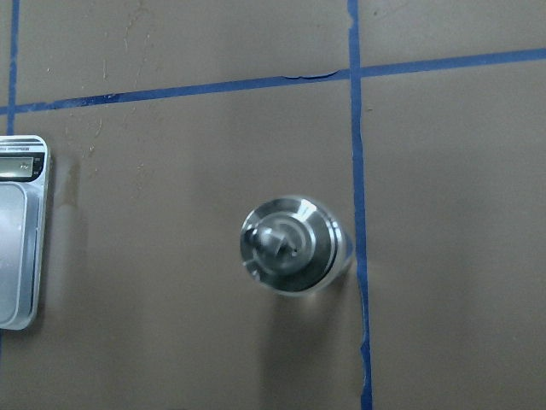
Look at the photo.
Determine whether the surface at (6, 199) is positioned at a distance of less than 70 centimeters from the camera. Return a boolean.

True

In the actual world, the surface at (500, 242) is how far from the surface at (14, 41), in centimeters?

56.5 centimeters

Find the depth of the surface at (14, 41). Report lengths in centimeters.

46.6 centimeters

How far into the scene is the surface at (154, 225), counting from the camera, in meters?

0.405 meters

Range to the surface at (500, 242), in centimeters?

33.7 centimeters

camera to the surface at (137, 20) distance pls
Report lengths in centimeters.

43.3 centimeters

